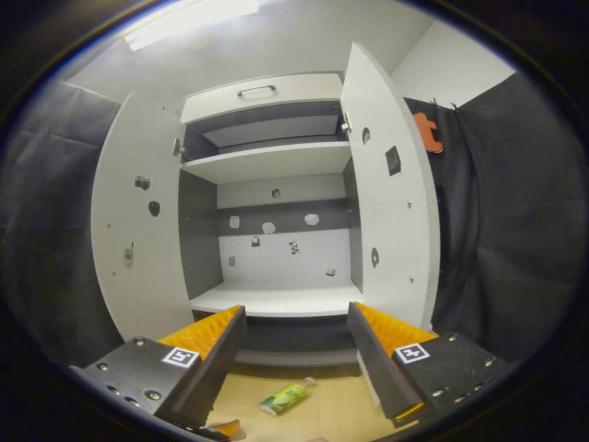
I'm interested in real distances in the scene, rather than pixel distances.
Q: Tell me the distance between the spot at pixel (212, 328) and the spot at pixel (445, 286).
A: 106.1 cm
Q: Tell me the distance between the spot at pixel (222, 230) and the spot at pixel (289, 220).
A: 26.4 cm
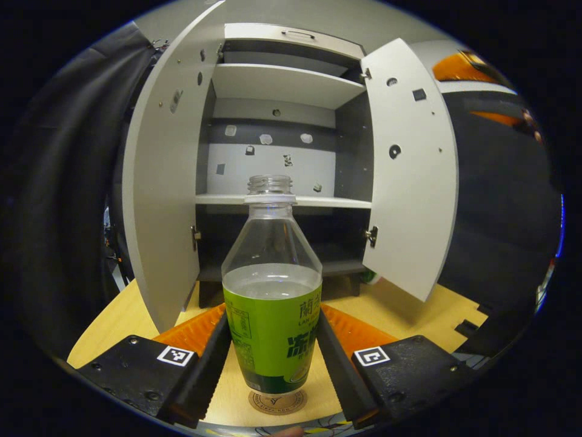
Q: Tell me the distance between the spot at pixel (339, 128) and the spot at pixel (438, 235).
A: 58.3 cm
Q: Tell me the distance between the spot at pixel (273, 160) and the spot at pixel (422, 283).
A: 61.3 cm
